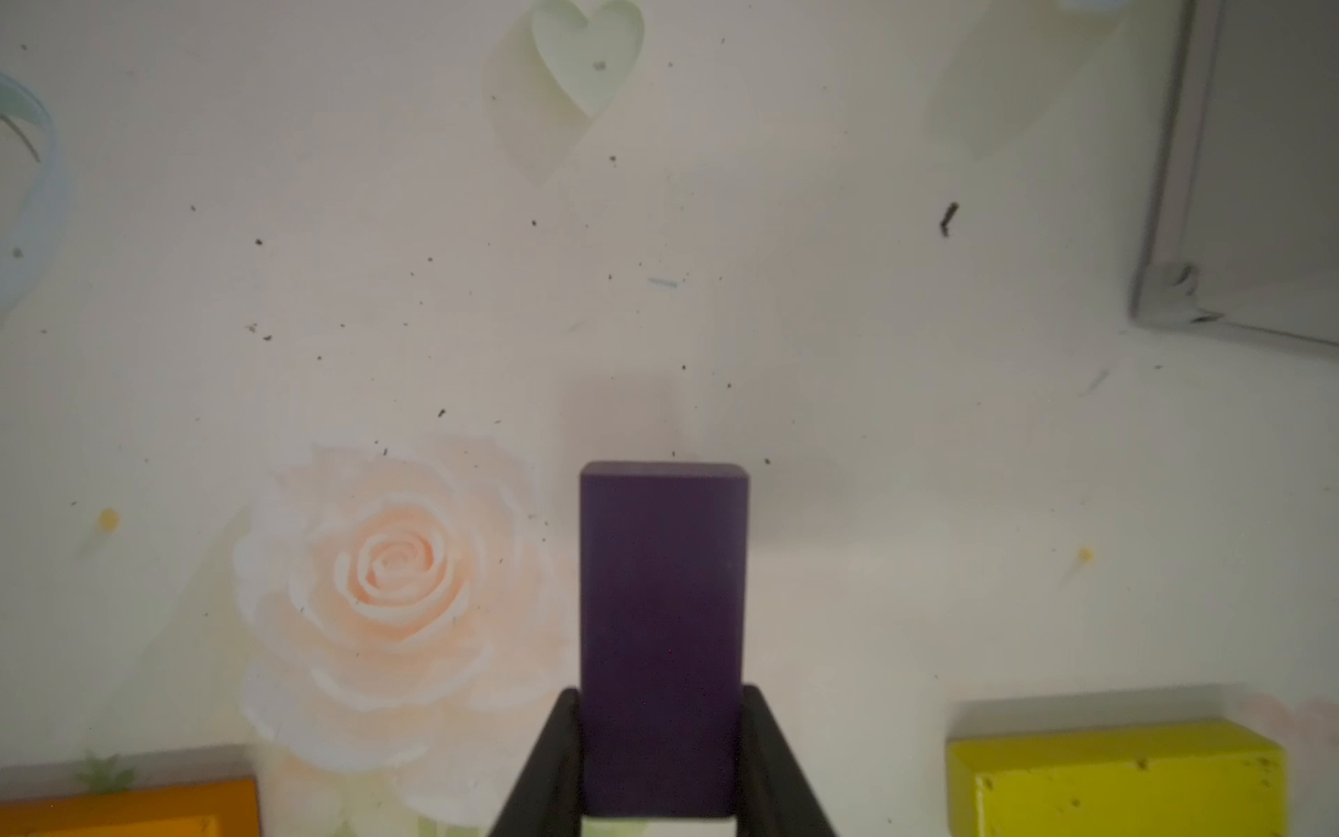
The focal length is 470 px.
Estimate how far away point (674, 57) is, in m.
0.140
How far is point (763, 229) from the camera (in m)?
0.142
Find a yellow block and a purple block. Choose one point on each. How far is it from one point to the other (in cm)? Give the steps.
Yellow block: at (1178, 780), depth ~ 13.3 cm
Purple block: at (662, 513), depth ~ 8.1 cm
Difference across the image ~ 16.8 cm
Depth difference = 13.3 - 8.1 = 5.2 cm
Straight-line distance = sqrt(difference across the image**2 + depth difference**2) = sqrt(16.8**2 + 5.2**2) = 17.6 cm
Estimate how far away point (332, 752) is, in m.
0.143
